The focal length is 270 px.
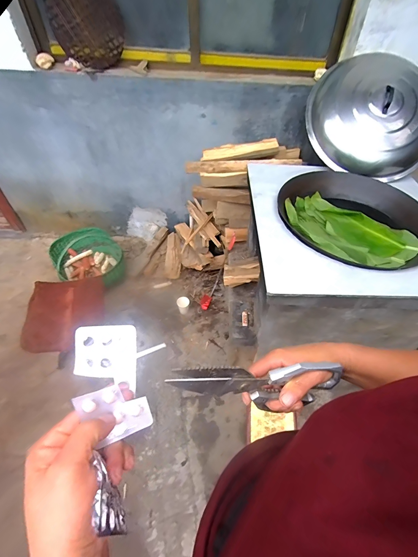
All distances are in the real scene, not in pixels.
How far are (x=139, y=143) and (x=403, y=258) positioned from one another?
4.645 feet

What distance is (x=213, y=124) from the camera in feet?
4.857

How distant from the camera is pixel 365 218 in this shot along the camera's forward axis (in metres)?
1.127

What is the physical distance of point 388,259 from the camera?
97.0 centimetres

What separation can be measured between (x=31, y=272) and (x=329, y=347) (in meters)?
1.977

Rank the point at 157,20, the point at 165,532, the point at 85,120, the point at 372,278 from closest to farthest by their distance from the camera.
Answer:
1. the point at 372,278
2. the point at 165,532
3. the point at 157,20
4. the point at 85,120

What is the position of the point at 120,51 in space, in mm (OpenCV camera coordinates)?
(-401, -1041, 1375)

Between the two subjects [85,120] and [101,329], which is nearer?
[101,329]

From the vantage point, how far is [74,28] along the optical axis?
4.298 ft

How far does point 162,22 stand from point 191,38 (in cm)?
13.8

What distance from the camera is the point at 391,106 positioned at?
3.717 ft

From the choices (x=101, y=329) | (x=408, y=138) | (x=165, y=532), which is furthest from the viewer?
(x=408, y=138)

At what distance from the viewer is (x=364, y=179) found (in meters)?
1.222

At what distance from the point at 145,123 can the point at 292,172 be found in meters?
0.803

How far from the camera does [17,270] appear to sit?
1.857m

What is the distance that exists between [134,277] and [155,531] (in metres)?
1.281

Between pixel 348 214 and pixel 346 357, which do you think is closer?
pixel 346 357

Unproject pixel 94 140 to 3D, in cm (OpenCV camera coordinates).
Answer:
(-60.3, -72.8, 157.3)

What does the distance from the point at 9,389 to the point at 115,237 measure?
1064mm

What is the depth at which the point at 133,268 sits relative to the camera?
180.2 centimetres

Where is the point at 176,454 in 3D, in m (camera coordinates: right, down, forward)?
(-0.139, 0.770, 1.153)

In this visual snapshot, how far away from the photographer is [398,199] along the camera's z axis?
1152 mm

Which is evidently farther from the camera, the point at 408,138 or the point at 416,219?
the point at 408,138
